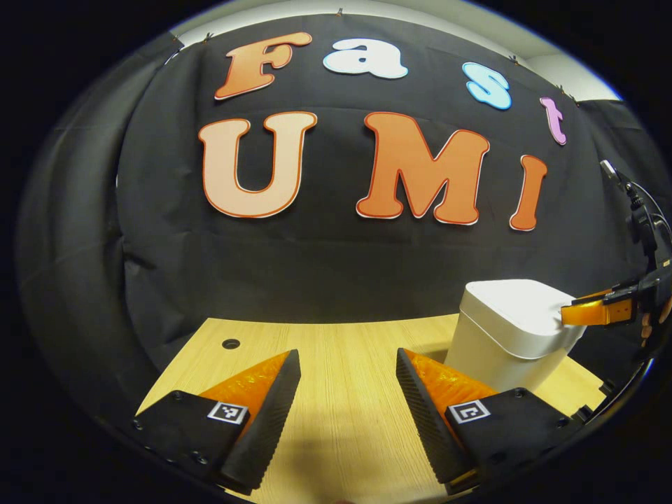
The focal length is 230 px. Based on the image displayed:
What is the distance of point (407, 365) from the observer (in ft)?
0.371

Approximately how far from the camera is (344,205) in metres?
0.530

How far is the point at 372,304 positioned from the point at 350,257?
0.619 ft

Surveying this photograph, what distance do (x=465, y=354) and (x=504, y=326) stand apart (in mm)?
130

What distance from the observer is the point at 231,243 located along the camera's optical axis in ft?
1.788

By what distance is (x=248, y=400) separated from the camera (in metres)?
0.076

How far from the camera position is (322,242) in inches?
22.11

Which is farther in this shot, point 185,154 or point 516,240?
point 516,240

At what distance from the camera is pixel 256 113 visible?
0.426 meters

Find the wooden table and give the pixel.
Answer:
[332,413]

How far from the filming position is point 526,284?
34.8 cm

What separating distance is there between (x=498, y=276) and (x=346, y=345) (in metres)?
0.594

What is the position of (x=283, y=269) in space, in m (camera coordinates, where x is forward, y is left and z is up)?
(0.582, 0.139, -0.051)

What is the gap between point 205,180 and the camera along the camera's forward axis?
0.476 metres

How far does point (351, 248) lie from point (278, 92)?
510 millimetres

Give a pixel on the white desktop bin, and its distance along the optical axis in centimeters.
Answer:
(500,350), 22.1 centimeters

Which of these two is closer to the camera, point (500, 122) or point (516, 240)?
point (500, 122)

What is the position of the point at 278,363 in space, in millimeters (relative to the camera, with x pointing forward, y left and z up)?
(119, 36, -77)
